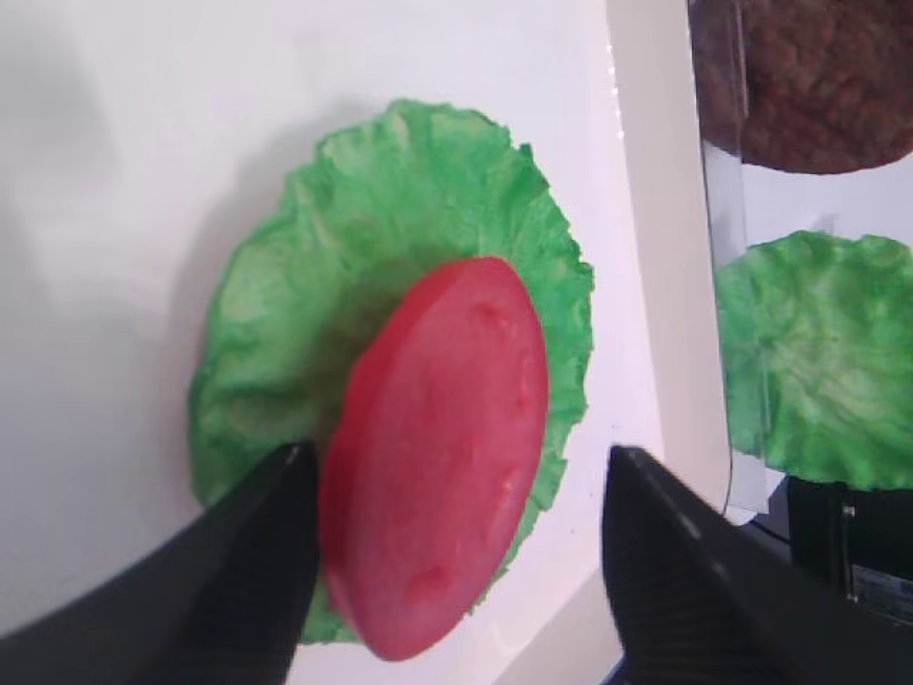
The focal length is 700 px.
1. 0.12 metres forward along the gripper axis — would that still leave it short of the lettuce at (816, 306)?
Yes
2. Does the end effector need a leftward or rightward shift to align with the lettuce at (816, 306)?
Right
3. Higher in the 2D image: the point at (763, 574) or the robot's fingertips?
The robot's fingertips
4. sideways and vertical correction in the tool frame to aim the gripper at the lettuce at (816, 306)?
Right 0.146 metres and down 0.032 metres
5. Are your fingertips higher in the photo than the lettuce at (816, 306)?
No
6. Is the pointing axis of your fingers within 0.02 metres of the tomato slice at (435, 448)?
Yes
